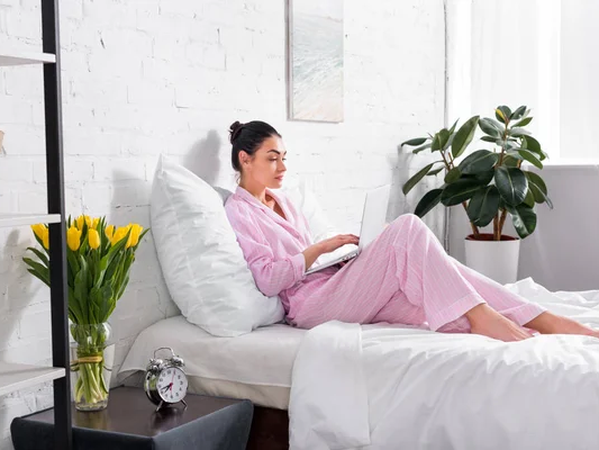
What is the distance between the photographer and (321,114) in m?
3.88

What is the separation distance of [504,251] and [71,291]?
2821mm

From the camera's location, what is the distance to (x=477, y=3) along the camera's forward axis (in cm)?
507

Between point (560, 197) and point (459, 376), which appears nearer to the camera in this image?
point (459, 376)

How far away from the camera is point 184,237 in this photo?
2807mm

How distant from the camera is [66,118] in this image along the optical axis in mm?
2548

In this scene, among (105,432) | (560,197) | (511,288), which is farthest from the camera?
(560,197)

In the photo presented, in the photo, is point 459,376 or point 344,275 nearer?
point 459,376

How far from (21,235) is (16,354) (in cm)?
32

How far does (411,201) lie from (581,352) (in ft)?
8.56

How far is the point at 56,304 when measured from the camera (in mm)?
2057

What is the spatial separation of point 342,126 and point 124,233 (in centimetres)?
185

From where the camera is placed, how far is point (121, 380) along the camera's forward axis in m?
2.77

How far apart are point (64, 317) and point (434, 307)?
1.16m

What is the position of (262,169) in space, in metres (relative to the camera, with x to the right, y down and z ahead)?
(-0.13, -0.20, 3.15)

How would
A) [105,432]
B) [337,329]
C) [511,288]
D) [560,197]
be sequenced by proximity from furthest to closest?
[560,197]
[511,288]
[337,329]
[105,432]

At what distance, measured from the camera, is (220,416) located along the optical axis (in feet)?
7.71

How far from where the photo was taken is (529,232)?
4484mm

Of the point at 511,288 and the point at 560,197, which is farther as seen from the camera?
the point at 560,197

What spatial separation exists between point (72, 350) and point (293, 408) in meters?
0.61

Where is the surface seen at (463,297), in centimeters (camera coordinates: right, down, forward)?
(49, 22, 268)

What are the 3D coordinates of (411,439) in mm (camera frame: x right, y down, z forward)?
(286, 546, 2276)

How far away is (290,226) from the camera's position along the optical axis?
3.15 m
